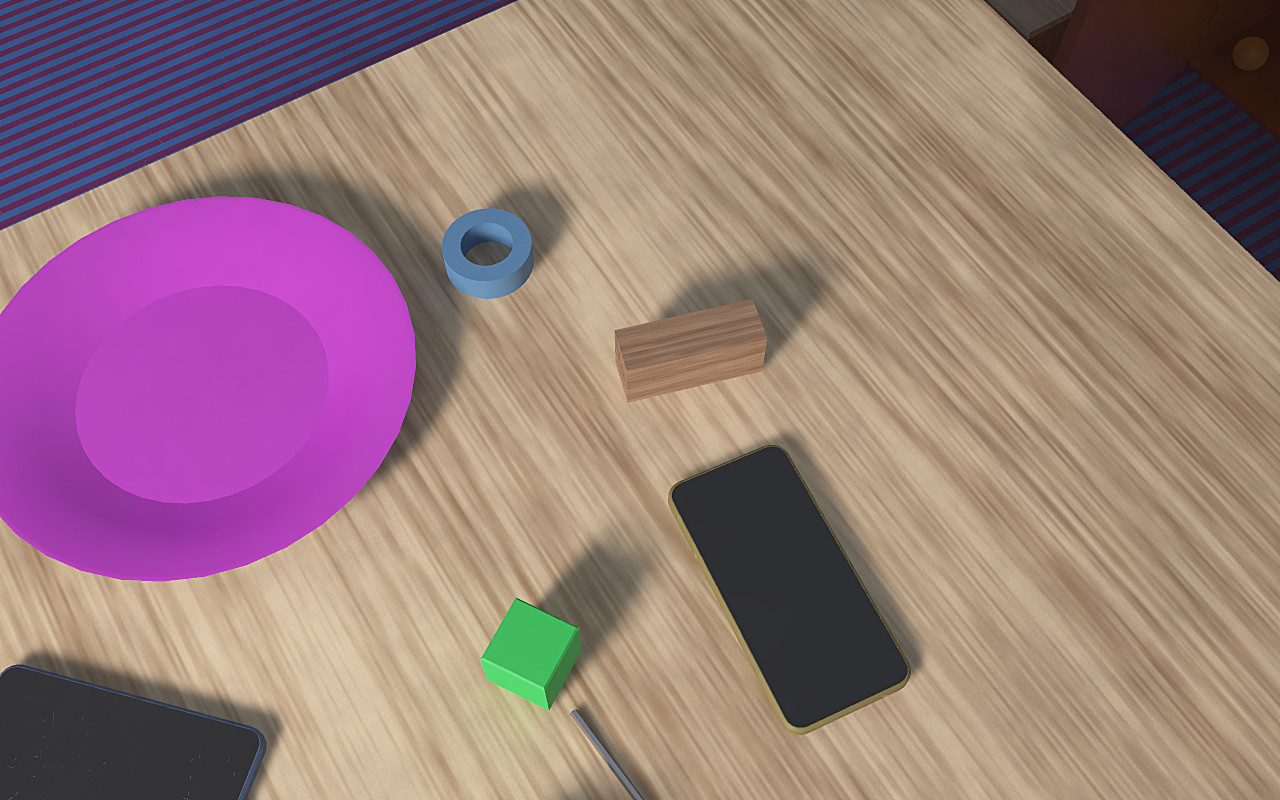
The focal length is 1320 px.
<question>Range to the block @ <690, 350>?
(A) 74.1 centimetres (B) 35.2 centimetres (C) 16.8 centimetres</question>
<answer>(A) 74.1 centimetres</answer>
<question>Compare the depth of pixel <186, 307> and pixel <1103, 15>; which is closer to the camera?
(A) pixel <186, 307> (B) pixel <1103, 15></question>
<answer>(A) pixel <186, 307></answer>
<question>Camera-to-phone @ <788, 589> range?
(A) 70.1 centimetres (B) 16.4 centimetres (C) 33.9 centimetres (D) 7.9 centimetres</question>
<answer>(A) 70.1 centimetres</answer>
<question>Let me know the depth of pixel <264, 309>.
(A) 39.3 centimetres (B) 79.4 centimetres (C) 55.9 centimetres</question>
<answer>(B) 79.4 centimetres</answer>
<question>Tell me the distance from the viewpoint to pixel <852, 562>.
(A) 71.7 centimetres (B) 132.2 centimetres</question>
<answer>(A) 71.7 centimetres</answer>
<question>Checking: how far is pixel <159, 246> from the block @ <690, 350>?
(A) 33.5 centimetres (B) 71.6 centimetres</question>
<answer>(A) 33.5 centimetres</answer>
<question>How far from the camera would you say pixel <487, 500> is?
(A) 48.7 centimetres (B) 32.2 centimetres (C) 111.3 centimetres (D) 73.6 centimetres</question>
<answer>(D) 73.6 centimetres</answer>
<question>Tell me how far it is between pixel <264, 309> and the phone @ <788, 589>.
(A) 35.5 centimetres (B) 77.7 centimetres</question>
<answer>(A) 35.5 centimetres</answer>
